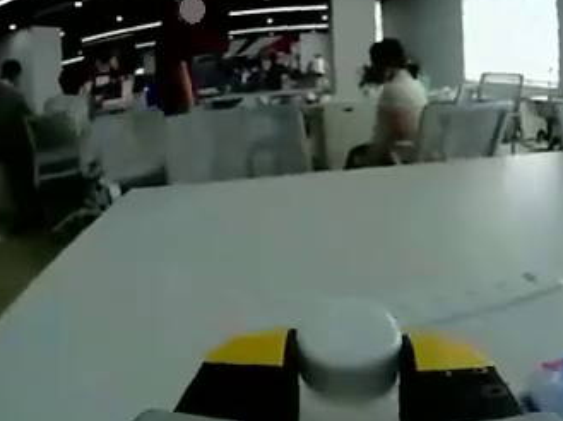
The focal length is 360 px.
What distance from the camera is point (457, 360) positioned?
82 mm

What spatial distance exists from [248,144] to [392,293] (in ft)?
2.714

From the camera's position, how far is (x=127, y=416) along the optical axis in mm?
271

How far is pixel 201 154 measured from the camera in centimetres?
112.1

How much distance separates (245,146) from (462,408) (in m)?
1.101

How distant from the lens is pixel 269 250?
52.9cm

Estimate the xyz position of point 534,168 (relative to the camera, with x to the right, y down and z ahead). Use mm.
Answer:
(537, -77, 636)

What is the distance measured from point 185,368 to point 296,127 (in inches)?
35.75

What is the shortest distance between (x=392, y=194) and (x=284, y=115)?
1.869ft

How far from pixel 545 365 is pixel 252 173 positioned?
1009mm

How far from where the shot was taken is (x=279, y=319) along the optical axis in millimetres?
383

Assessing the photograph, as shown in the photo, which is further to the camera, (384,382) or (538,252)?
(538,252)

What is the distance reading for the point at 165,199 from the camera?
81.5 centimetres

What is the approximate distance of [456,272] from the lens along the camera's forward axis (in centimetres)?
39.3

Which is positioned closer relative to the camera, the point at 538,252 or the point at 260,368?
the point at 260,368

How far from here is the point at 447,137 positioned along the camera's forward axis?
3.488 ft

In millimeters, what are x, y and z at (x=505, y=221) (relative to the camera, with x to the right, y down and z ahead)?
(331, 26, 469)

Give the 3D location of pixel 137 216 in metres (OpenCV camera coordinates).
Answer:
(-0.311, 0.021, 0.738)

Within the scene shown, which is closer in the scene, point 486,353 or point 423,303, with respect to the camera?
point 486,353

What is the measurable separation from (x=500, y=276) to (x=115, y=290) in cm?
50.4

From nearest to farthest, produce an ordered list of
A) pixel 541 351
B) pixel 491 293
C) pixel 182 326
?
pixel 541 351, pixel 491 293, pixel 182 326

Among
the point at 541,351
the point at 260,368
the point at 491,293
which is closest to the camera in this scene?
the point at 260,368

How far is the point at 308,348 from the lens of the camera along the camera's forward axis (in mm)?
100
